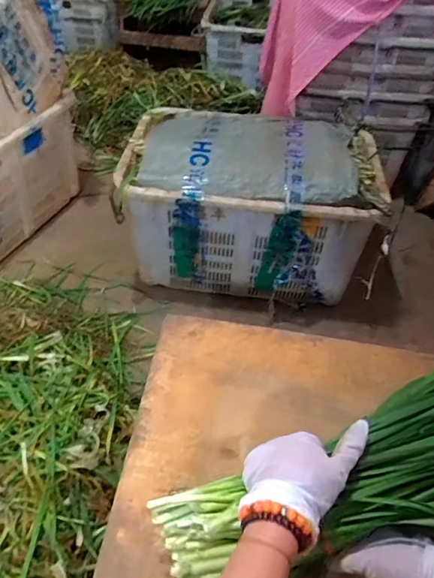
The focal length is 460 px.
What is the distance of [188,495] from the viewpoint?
0.449 m

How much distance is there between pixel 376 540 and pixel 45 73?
52.07 inches

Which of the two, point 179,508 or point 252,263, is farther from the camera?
point 252,263

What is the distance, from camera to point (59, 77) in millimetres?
1291

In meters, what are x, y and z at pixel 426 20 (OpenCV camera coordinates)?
(0.579, -0.743, 1.277)

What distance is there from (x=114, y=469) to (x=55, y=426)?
140 mm

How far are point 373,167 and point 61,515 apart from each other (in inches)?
41.73

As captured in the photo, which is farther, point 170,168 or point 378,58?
point 378,58

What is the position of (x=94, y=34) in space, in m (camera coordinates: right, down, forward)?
(-0.541, -1.120, 2.035)

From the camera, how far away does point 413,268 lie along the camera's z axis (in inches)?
57.66

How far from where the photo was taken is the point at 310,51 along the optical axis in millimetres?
1318

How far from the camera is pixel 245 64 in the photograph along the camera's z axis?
1848 mm

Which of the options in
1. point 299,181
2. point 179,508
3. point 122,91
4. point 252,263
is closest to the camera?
point 179,508

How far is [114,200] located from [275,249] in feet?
1.350

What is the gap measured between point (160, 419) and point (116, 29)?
1.923 m

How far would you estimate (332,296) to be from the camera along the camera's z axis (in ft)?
4.252

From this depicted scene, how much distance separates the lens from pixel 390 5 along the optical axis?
1.359 metres

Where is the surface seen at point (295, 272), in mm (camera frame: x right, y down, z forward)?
(201, -41, 1181)

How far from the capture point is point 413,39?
1282 millimetres

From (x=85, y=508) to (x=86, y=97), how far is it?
4.988ft

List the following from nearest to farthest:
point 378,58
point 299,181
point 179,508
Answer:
1. point 179,508
2. point 299,181
3. point 378,58

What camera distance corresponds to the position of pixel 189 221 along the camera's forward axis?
1131mm

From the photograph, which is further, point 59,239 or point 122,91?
point 122,91
